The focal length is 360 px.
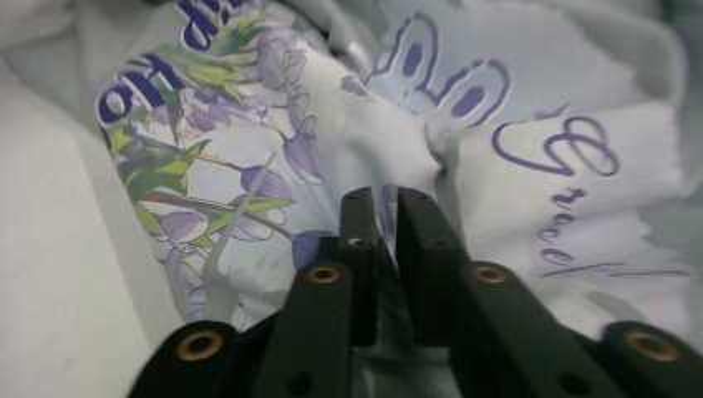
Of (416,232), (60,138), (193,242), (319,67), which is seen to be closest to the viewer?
(416,232)

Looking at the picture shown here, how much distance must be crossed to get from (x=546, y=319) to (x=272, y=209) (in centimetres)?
7.9

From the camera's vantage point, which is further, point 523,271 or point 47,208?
point 47,208

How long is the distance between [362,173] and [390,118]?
2.1 cm

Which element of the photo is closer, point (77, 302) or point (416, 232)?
point (416, 232)

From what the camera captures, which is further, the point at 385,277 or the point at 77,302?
the point at 77,302

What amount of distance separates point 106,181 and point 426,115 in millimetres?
128

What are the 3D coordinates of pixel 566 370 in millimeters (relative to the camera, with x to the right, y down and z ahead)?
(29, 23, 48)

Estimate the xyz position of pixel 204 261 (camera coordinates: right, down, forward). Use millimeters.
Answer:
(-41, 18, 101)

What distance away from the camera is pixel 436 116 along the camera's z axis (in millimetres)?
140

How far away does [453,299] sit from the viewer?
0.239ft

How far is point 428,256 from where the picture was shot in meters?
0.07

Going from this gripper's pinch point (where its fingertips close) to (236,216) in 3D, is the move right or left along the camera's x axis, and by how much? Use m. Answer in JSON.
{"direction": "left", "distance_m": 0.044}

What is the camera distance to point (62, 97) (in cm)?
17.6

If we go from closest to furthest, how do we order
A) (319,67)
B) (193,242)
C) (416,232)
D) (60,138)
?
(416,232) < (193,242) < (319,67) < (60,138)

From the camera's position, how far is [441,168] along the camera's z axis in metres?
0.12

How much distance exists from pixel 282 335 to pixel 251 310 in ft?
0.14

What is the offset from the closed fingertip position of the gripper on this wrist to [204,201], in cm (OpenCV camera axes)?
(-5.6, -0.6, 0.4)

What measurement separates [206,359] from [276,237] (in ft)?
0.17

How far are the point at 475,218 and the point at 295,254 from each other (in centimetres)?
5.0

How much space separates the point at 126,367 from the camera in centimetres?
10.6

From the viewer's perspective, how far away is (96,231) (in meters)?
0.14

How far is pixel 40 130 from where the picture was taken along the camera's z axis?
0.17m

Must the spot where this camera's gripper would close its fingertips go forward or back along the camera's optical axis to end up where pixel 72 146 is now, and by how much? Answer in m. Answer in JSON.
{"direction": "forward", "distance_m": 0.049}

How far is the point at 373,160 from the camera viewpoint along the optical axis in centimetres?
11.1

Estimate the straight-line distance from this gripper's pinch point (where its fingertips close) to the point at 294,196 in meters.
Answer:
0.03

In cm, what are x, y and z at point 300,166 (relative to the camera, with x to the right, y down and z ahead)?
(-1.7, -1.1, 12.3)
